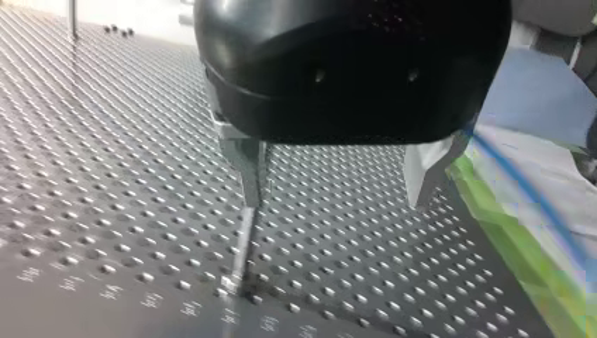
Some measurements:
> I'd like the distance from the camera to the spot at pixel [33, 204].
26 cm
> distance from camera to the spot at pixel [166, 292]?
22 cm
> how much further is the spot at pixel [506, 130] than the spot at pixel [317, 207] from the cam
47 cm
